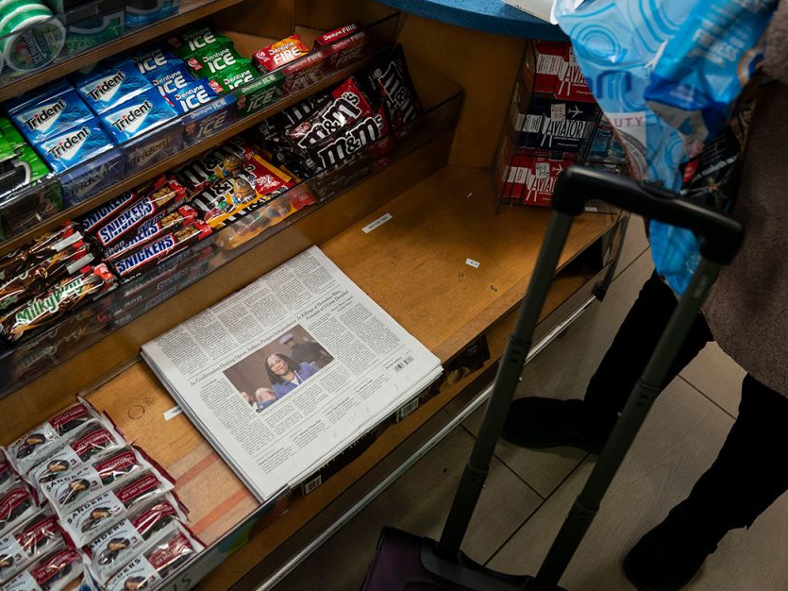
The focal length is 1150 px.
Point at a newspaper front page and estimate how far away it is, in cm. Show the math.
Pixel: (291, 370)
Endpoints: (172, 394), (424, 346)
Span in pixels = √((424 − 172)² + (394 − 346)²) = 257 px
Physical span ≈ 32.9 cm
Depth = focal length × physical span / span in pixels = 1150 × 32.9 / 257 = 147.2 cm
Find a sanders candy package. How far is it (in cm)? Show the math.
Pixel: (50, 435)
Endpoints: (10, 462), (92, 408)
Span in pixels = √((92 − 10)² + (462 − 408)²) = 98 px
Physical span ≈ 11.8 cm
Depth = focal length × physical span / span in pixels = 1150 × 11.8 / 98 = 138.5 cm
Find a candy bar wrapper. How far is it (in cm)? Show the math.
Pixel: (118, 507)
Endpoints: (64, 530), (171, 483)
Span in pixels = √((171 − 64)² + (530 − 483)²) = 117 px
Physical span ≈ 13.3 cm
Depth = focal length × physical span / span in pixels = 1150 × 13.3 / 117 = 130.7 cm
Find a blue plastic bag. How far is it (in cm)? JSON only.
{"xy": [675, 33], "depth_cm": 109.9}
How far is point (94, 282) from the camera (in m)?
1.372
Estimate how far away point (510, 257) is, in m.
1.656
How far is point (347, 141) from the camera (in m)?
1.563
